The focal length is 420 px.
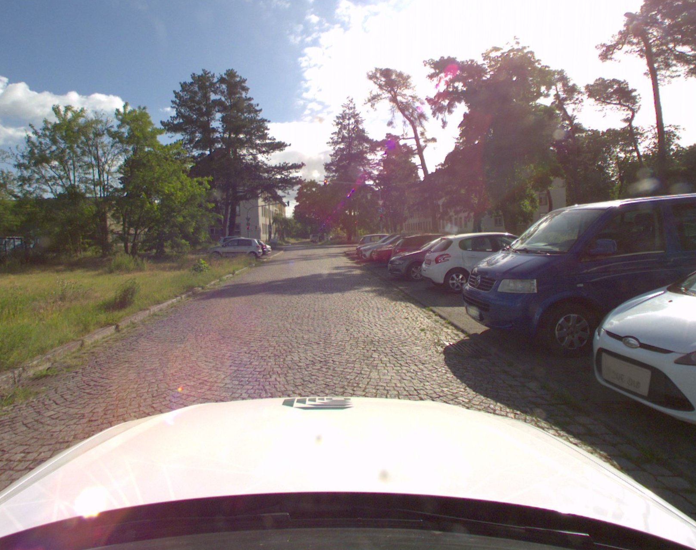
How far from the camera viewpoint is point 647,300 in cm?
419

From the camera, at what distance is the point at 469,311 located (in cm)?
641

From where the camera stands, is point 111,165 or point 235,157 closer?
point 111,165

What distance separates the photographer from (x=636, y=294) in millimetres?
4435

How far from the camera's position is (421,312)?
866 centimetres

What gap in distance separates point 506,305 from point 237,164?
4417 cm

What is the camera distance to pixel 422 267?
39.0ft

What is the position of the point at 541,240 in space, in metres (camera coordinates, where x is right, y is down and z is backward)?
(2.65, -0.49, -6.03)

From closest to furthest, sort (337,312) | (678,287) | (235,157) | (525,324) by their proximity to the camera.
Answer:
(678,287) < (525,324) < (337,312) < (235,157)

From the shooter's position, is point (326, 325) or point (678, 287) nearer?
point (678, 287)

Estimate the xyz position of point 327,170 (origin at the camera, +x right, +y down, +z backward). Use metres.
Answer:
(-3.73, -17.46, -69.22)

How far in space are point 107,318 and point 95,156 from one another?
2357cm

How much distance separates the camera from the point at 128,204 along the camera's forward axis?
26.3 meters

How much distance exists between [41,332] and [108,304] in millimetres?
2457

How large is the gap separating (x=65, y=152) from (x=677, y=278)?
31143 mm

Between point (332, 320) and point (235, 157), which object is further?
point (235, 157)

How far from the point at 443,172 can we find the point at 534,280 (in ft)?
82.1

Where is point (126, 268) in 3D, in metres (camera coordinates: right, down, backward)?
(-10.48, -0.28, -18.92)

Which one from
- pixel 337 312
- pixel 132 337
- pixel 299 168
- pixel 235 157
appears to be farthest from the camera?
pixel 299 168

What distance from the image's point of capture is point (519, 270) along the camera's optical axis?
5562 mm

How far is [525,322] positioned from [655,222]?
6.89 ft

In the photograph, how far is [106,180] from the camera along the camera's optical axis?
88.1 ft

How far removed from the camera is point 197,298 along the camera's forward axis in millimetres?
11048
